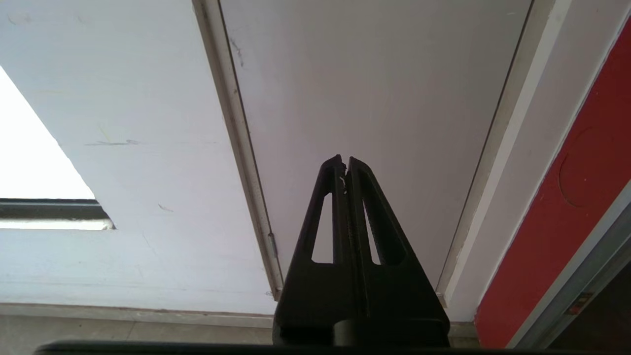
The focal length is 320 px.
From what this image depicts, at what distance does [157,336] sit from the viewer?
1.146 metres

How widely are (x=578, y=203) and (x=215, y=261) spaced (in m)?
0.872

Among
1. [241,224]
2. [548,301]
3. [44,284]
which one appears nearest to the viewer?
[548,301]

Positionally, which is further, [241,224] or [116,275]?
[116,275]

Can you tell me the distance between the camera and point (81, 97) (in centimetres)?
61.6

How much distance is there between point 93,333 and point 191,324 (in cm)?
36.6

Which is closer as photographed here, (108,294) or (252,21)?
(252,21)

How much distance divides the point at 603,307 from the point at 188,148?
903mm

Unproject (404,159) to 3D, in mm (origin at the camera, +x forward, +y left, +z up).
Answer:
(703, -191, 45)

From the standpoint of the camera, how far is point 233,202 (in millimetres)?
777

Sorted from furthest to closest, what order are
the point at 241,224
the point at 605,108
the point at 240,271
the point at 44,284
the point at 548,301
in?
the point at 44,284 → the point at 240,271 → the point at 241,224 → the point at 548,301 → the point at 605,108

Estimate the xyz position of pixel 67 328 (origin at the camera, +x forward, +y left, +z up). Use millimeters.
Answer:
(1192, 938, -561)

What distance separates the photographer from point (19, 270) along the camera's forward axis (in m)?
1.062

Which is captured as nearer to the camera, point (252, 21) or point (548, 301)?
point (252, 21)

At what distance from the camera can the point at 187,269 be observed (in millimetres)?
977

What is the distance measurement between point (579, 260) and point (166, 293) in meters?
1.127

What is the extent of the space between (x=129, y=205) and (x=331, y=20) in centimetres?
65.4

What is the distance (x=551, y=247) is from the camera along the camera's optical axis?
2.065ft

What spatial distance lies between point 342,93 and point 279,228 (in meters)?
0.425

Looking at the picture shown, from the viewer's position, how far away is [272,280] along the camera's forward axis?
3.331 feet

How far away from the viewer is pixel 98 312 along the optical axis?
1190 mm

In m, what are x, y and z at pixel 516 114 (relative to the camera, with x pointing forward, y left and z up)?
(0.598, -0.374, 0.122)

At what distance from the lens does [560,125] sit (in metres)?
0.582
